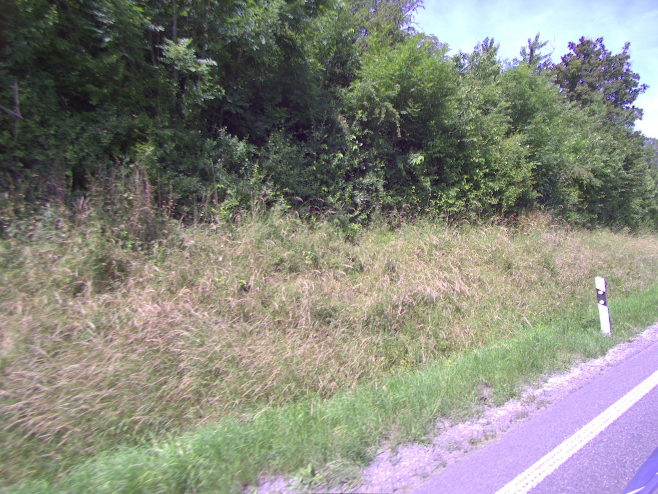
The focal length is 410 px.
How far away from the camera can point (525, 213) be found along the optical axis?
1400cm

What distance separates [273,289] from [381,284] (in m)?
2.26

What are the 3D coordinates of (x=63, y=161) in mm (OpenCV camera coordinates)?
(-3716, -1151, 5875)

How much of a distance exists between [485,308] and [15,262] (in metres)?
6.81

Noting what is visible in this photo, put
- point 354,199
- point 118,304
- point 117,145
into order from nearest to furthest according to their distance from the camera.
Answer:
point 118,304
point 117,145
point 354,199

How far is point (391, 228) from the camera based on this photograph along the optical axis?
9.90m

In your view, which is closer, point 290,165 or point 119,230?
point 119,230

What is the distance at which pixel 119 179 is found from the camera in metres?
6.19

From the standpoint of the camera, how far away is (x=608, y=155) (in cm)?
1785

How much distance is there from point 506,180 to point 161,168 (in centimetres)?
1031

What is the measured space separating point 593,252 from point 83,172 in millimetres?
14854

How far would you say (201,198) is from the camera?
704 centimetres

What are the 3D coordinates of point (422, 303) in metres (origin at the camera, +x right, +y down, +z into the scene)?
(1.55, 0.89, 6.72)

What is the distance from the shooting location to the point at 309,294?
5.44m

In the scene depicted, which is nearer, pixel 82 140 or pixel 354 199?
pixel 82 140

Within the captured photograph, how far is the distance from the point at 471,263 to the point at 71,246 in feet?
25.1

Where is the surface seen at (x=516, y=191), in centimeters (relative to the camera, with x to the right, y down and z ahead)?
(607, -171, 1293)

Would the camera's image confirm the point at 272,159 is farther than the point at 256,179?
Yes

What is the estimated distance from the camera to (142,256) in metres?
5.51

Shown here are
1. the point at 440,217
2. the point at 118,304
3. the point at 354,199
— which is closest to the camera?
the point at 118,304

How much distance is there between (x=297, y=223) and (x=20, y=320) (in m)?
4.97

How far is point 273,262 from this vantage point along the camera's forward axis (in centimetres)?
649

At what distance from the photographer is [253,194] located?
24.3 ft
